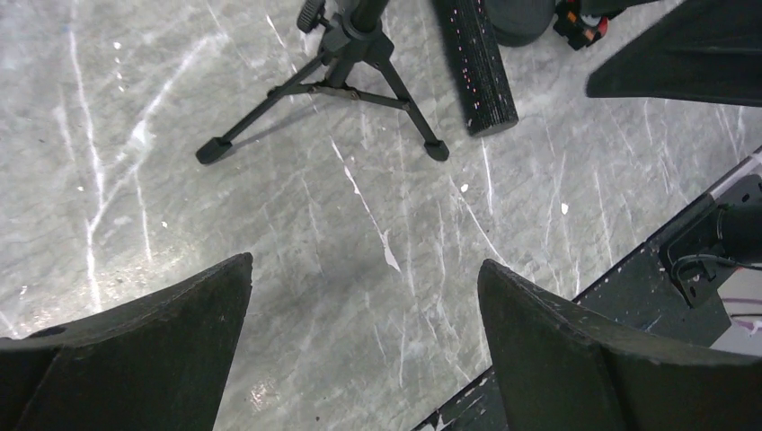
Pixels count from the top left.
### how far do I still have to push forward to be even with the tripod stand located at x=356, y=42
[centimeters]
12.7 cm

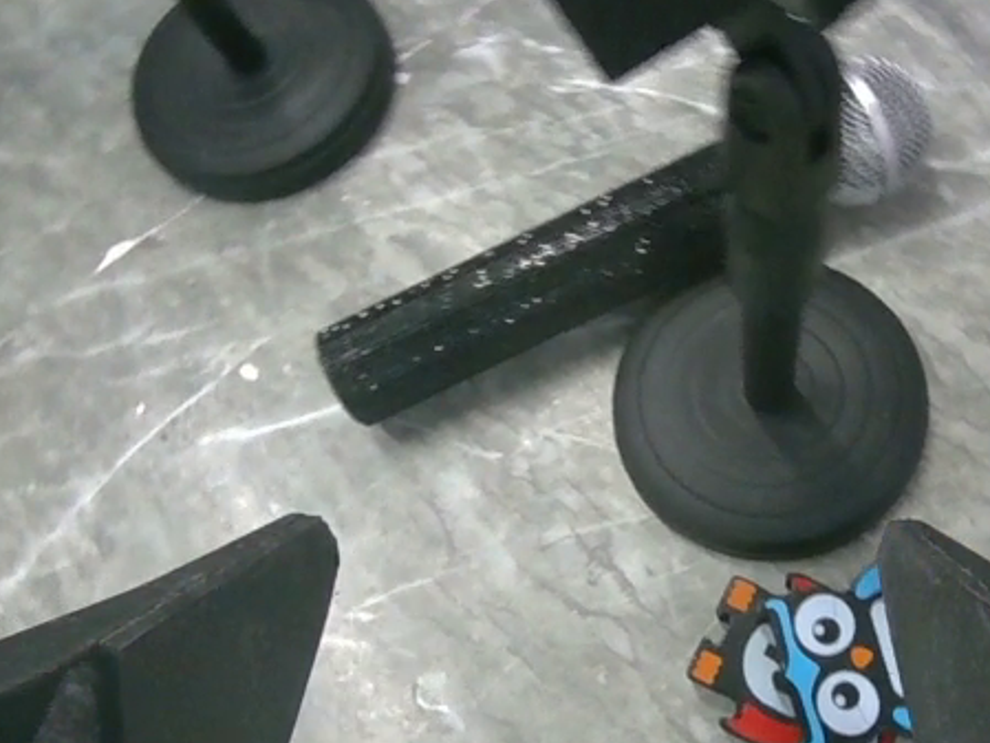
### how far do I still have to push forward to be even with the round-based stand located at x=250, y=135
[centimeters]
25.9 cm

